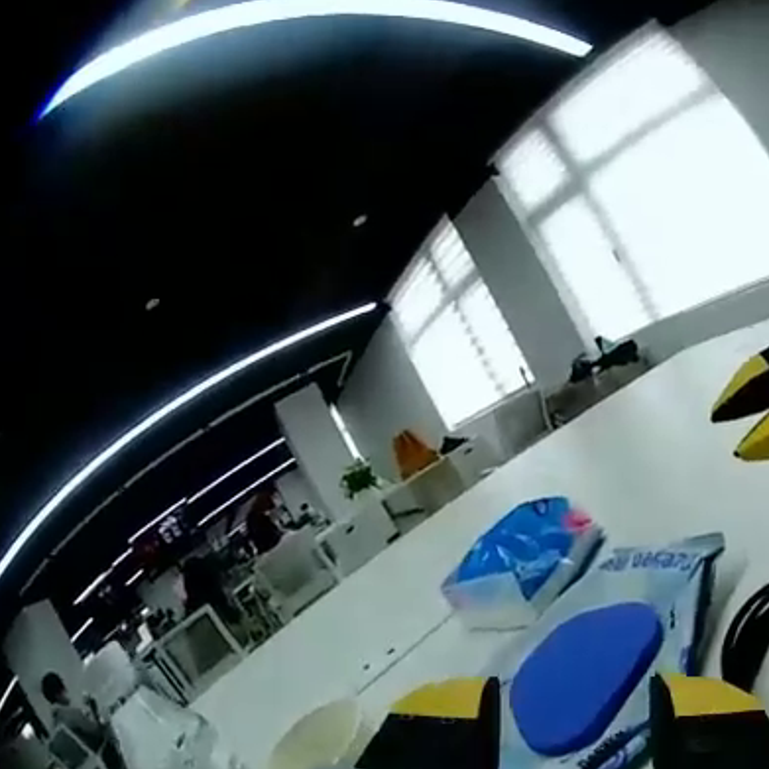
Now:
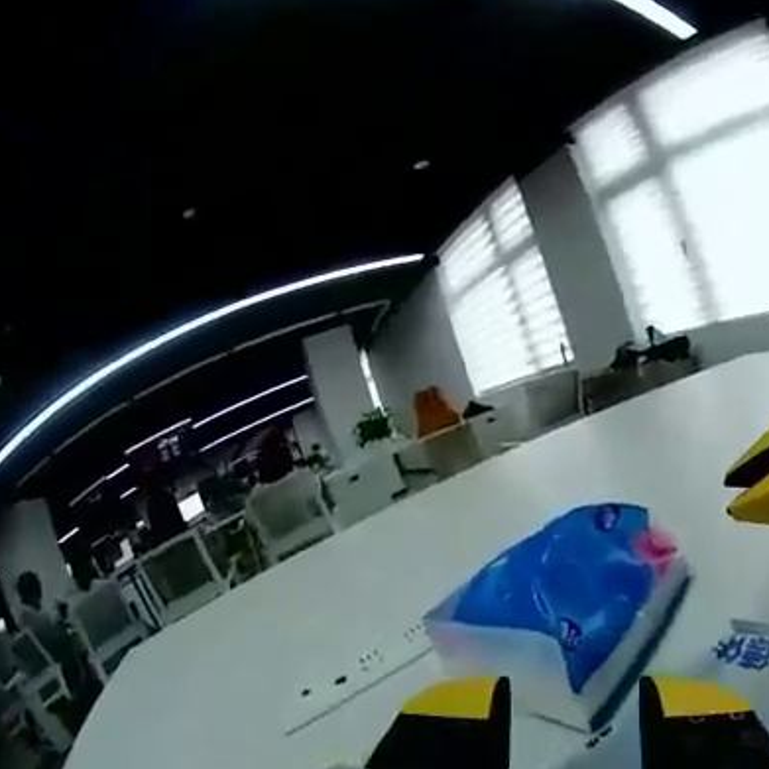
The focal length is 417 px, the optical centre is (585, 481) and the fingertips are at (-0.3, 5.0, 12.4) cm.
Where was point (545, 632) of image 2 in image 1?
[507, 570]
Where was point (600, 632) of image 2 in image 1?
[539, 567]
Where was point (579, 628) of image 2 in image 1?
[525, 566]
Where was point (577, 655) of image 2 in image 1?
[525, 580]
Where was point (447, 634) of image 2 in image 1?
[457, 592]
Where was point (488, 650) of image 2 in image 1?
[480, 593]
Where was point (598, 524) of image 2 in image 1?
[535, 510]
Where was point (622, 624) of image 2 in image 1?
[553, 565]
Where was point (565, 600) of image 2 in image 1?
[519, 553]
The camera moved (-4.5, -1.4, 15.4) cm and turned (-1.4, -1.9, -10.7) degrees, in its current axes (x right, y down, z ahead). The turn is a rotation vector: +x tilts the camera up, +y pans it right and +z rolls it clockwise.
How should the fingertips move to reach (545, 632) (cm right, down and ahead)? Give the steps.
In image 1: (507, 570)
Lens distortion: small
Corrected for the turn = (507, 570) rotated by (1.4, 1.9, 10.7) degrees = (507, 544)
Parallax in y = 544 - 632 = -88 px
Pixels from centre = 544 - 481 = 63 px
Depth = (focal length * move down - pixels from centre * move ahead) / parallax = (417 * (-1.4) - 63 * 15.4) / (-88) = (-583.8 - 970.2) / (-88) = -1554 / (-88) = 17.7 cm
Right of the camera ≈ -1.7 cm
Down from the camera ≈ 6.7 cm
From the fingertips = (right, down, depth) - fingertips = (-1.7, 6.7, 17.7) - (-0.3, 5.0, 12.4) = (-1.4, 1.7, 5.3) cm
Is that point where the fingertips would close? no
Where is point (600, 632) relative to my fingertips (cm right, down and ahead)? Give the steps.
In image 1: (539, 567)
Lens distortion: small
Corrected for the turn = (539, 567) rotated by (1.4, 1.9, 10.7) degrees = (539, 548)
Parallax in y = 548 - 632 = -84 px
Pixels from centre = 548 - 481 = 67 px
Depth = (focal length * move down - pixels from centre * move ahead) / parallax = (417 * (-1.4) - 67 * 15.4) / (-84) = (-583.8 - 1031.8) / (-84) = -1615.6 / (-84) = 19.2 cm
Right of the camera ≈ 0.8 cm
Down from the camera ≈ 7.3 cm
From the fingertips = (right, down, depth) - fingertips = (0.8, 7.3, 19.2) - (-0.3, 5.0, 12.4) = (1.1, 2.3, 6.8) cm
Is that point where the fingertips would close? no
